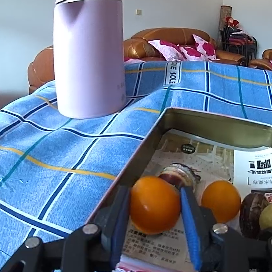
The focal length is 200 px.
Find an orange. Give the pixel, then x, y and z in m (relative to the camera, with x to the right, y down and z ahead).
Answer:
(154, 204), at (0.010, 0.038, 0.104)

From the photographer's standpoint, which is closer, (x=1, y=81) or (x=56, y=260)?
(x=56, y=260)

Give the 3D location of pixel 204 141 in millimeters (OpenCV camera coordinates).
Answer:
(91, 8, 252)

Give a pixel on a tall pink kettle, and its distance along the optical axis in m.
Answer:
(88, 55), 0.284 m

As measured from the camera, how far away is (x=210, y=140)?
25.3 centimetres

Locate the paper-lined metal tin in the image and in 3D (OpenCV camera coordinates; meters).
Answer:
[219, 122], at (0.107, -0.018, 0.234)

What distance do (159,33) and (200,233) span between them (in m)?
2.788

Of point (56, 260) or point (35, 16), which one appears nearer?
point (56, 260)

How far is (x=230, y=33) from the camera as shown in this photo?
10.524 feet

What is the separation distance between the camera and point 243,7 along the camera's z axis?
121.82 inches

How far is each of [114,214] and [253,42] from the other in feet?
14.174

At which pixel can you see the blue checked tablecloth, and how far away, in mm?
(16, 154), 227 mm

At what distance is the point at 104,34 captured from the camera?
27.7 cm

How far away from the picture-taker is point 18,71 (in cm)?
171.4

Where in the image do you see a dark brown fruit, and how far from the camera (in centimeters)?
(251, 213), 12.3 centimeters

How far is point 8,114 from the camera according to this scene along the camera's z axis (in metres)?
0.297

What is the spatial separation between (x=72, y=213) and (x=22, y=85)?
6.925ft

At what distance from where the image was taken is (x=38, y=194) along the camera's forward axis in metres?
0.184

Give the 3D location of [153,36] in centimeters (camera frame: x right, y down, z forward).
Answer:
(20.4, -132.5, 235.9)

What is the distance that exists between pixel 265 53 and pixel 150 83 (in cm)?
381.1

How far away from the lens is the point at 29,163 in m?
0.221
